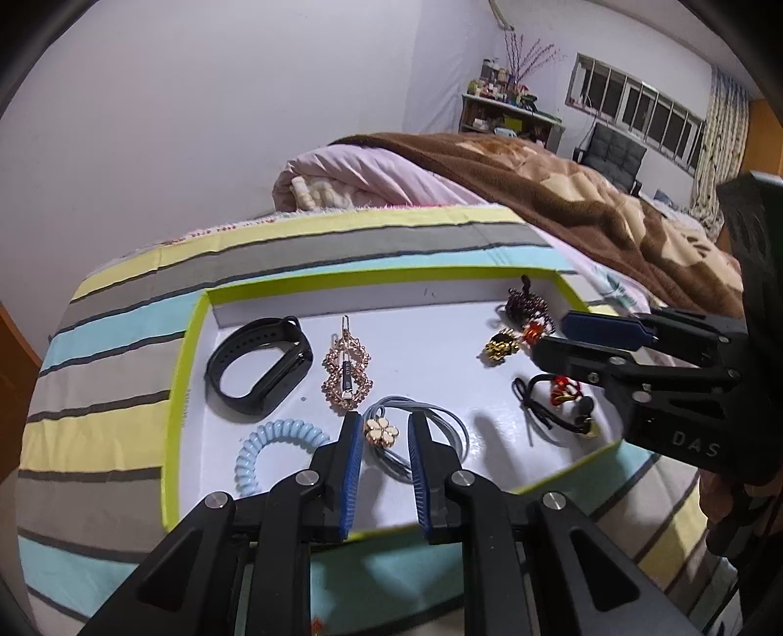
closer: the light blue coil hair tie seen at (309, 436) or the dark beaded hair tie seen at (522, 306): the light blue coil hair tie
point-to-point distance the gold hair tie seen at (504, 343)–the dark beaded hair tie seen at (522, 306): 4.3 cm
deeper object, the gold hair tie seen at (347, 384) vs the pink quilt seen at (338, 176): the pink quilt
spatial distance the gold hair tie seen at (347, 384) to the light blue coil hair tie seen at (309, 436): 3.8 cm
